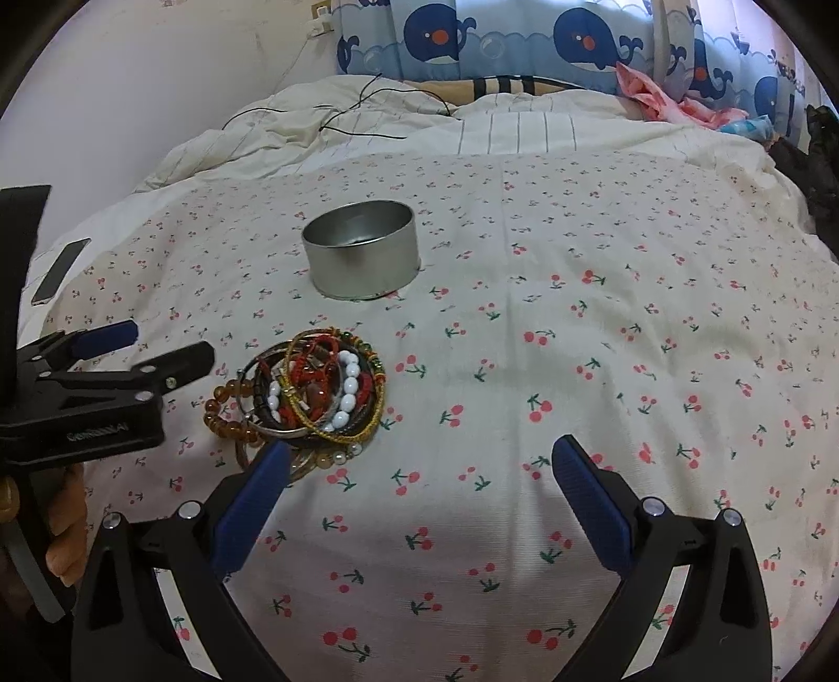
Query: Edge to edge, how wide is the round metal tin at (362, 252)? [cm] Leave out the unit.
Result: 8.9
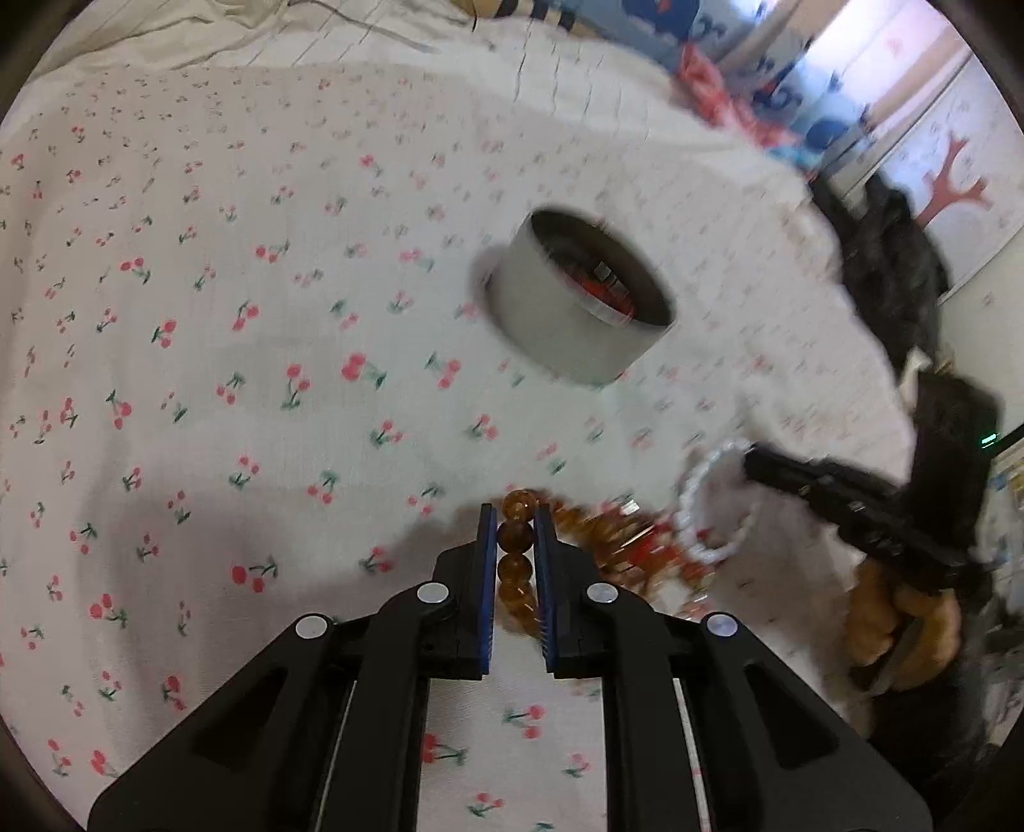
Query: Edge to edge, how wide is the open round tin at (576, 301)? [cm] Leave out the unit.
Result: 8.9
